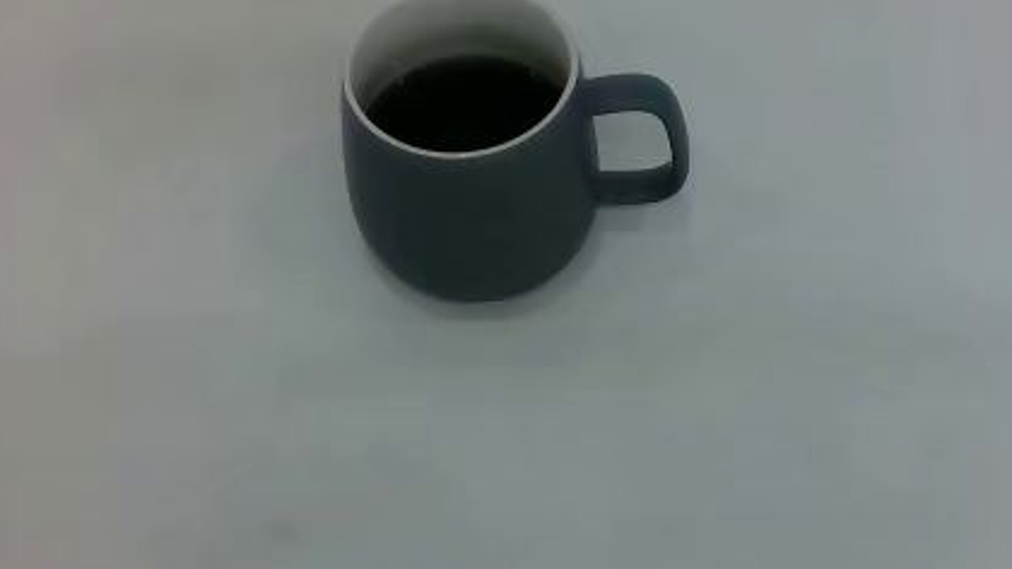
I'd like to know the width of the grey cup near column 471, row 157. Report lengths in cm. 10.2 centimetres
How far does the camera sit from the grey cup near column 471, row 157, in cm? 49.4 centimetres
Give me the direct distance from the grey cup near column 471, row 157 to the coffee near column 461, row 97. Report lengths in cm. 8.4 centimetres
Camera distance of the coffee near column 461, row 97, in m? 0.569 metres
